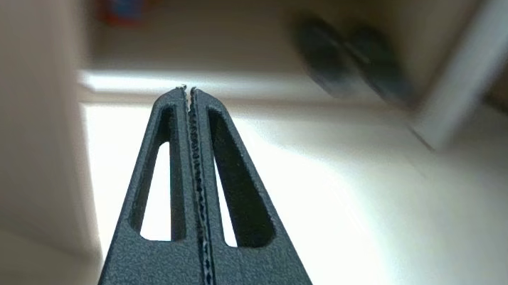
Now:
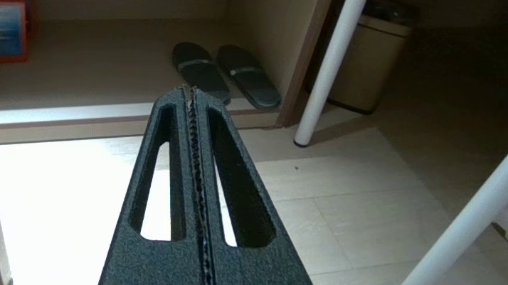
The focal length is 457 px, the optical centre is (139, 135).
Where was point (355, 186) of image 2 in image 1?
[491, 207]
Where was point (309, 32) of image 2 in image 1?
[467, 24]
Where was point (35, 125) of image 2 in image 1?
[144, 94]
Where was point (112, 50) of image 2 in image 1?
[232, 19]
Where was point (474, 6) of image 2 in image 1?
out of view
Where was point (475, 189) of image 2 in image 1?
out of view
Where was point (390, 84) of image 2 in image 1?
out of view
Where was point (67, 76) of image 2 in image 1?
[181, 45]
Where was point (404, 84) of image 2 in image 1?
out of view
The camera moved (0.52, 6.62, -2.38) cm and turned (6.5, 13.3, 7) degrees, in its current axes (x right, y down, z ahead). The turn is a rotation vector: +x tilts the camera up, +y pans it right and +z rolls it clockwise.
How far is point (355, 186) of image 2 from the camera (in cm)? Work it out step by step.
Match in image 1: (491, 207)
Lens distortion: too large to triangulate
Depth by eye ≈ 111.3 cm
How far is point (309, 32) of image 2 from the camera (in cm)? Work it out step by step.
Match in image 1: (467, 24)
Lens distortion: too large to triangulate
Depth by eye ≈ 108.2 cm
